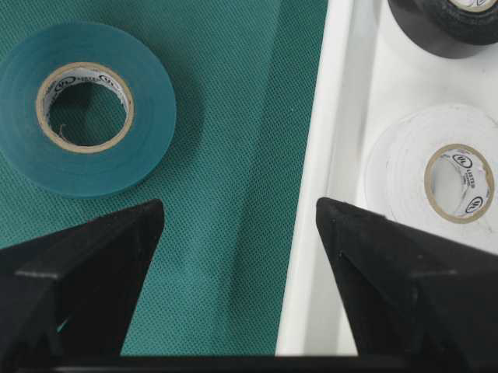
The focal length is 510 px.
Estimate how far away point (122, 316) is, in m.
0.126
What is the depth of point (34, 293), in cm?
8.3
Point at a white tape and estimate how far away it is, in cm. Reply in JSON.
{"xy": [405, 162], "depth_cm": 22.6}
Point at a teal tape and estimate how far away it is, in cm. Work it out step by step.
Pixel: (85, 162)
Edge pixels: (88, 22), (88, 196)
Size in pixels = 196 - 22 = 174 px
True size ~ 7.0 cm
Depth = focal length * true size / size in pixels = 510 * 7.0 / 174 = 20.5 cm
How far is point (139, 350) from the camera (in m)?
0.211
